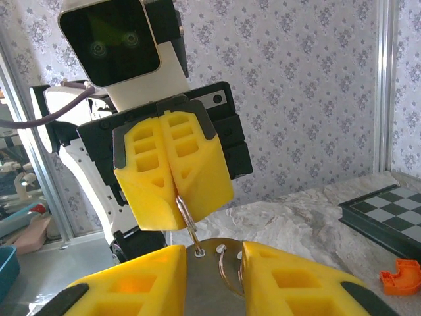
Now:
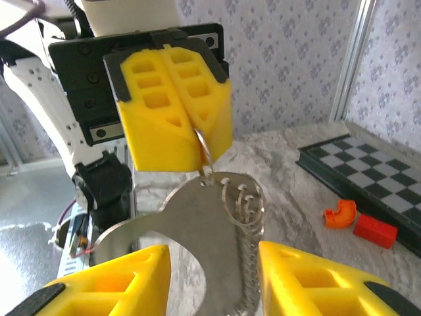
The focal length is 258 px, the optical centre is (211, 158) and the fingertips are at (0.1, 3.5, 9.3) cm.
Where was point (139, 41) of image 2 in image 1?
[150, 110]
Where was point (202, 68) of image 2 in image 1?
[195, 127]
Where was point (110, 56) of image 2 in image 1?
[118, 128]
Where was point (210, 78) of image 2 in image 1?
[200, 136]
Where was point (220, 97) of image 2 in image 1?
[204, 152]
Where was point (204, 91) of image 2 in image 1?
[194, 149]
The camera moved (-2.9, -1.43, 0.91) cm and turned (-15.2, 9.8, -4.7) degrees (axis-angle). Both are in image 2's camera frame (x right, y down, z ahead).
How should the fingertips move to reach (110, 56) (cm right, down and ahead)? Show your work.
In image 1: (118, 128)
Lens distortion: small
With the camera's turn undone = (118, 128) rotated by (15.2, -9.8, 4.7) degrees = (61, 37)
Disparity in x = 61 − 110 = -49 px
Pixels from centre = 61 − 211 = -150 px
Depth = (focal length × move right − pixels from centre × move ahead) ÷ disparity = (258 × (-2.9) − (-150) × 0.91) ÷ (-49) = (-748.2 − (-136.5)) ÷ (-49) = -611.7 ÷ (-49) = 12.5 cm
Right of the camera = (x − centre x) × depth ÷ focal length = (110 − 211) × 12.5 ÷ 258 = -4.9 cm
Down from the camera = (y − centre y) × depth ÷ focal length = (56 − 158) × 12.5 ÷ 258 = -4.9 cm
Offset = (right, down, depth) − fingertips = (-4.9, -4.9, 12.5) − (0.1, 3.5, 9.3) = (-5.0, -8.4, 3.2) cm
Would the fingertips close on that exact spot? no
